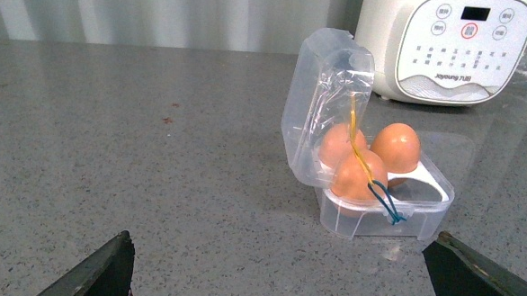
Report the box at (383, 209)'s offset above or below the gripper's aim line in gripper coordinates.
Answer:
down by 3.2 inches
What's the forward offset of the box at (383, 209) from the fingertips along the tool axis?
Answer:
5.0 inches
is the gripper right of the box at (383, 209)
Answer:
no
